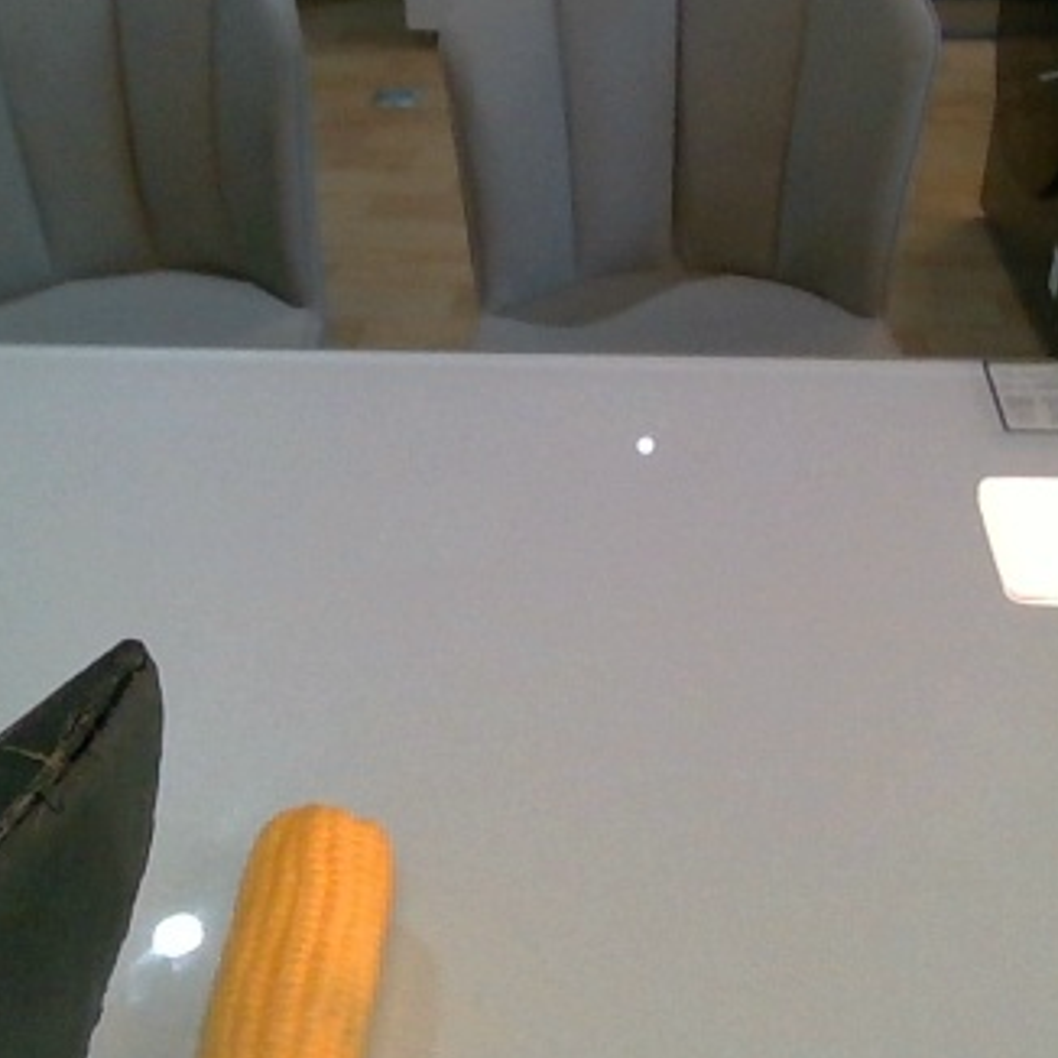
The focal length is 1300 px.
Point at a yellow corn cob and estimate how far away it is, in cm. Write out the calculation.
Pixel: (287, 994)
Opposite edges: (219, 980), (371, 1013)
Apparent size = √((371 − 219)² + (1013 − 980)²) = 156 px
Real size ≈ 4.8 cm
Distance = focal length × real size / apparent size = 1300 × 4.8 / 156 = 40.0 cm
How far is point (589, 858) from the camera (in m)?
0.496
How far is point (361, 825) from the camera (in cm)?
45.1
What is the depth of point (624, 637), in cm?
60.8
